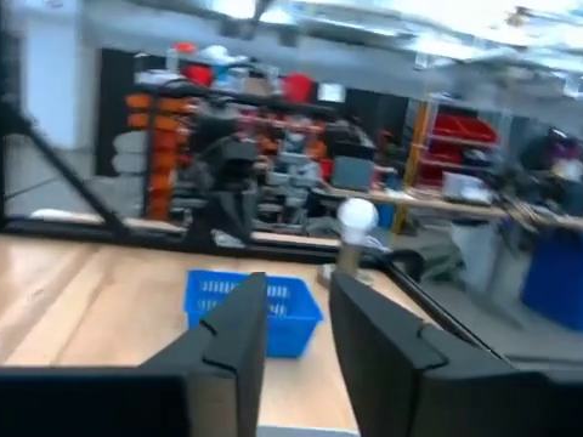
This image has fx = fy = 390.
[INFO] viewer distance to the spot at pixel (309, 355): 0.46 m.
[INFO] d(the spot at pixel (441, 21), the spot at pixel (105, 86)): 3.44 m.
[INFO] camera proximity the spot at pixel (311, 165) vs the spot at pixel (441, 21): The spot at pixel (311, 165).
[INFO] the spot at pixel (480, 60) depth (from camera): 4.32 m.
